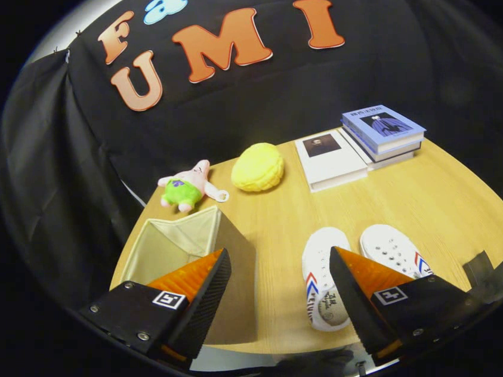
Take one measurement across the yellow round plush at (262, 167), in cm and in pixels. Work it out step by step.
Actual size ≈ 13.5 cm
Endpoints: (233, 167), (283, 167)
Apparent size = 283 − 233 = 50 px
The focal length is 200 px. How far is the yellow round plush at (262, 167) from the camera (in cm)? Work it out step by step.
Depth = focal length × actual size / apparent size = 200 × 13.5 / 50 = 54.0 cm
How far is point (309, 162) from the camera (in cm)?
54.0
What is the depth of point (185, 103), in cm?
71.6
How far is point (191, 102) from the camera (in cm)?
71.7
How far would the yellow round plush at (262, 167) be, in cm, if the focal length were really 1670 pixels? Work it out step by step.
Depth = focal length × actual size / apparent size = 1670 × 13.5 / 50 = 450.9 cm
